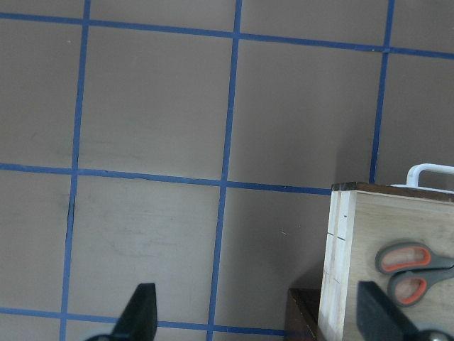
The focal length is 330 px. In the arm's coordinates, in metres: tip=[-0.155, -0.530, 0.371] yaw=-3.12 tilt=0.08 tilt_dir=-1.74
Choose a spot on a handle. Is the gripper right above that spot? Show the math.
Handle: at (408, 285)
Spot straight below the gripper: (233, 200)
Gap right in the image ≈ 0.220 m
Gap up in the image ≈ -0.100 m
Image right, in the arm's axes = (cos(yaw), sin(yaw)) = (cos(-3.12), sin(-3.12)) = (-1.000, -0.022)
Image up, in the arm's axes = (-sin(yaw), cos(yaw)) = (0.022, -1.000)
Move = gap right · image right + gap up · image up = 0.220 · (-1.000, -0.022) + (-0.100) · (0.022, -1.000) = (-0.222, 0.095) m
Target = tip + move = (-0.155, -0.530) + (-0.222, 0.095) = (-0.377, -0.435) m
Distance to move = √((-0.222)² + 0.095²) = 0.241 m
Lined up (within 0.02 m)? 0.241 ≥ 0.02, so no
